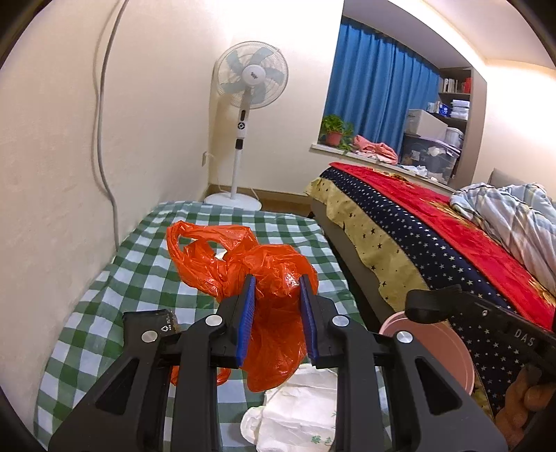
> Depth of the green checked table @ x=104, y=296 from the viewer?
Close to 22.4 cm.
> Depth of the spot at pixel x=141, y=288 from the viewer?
Close to 28.3 cm.
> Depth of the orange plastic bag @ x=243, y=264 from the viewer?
Close to 13.0 cm.
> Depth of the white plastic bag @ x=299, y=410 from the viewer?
Close to 17.6 cm.
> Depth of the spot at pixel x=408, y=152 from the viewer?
Close to 213.8 cm.
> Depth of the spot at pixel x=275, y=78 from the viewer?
Close to 103.3 cm.
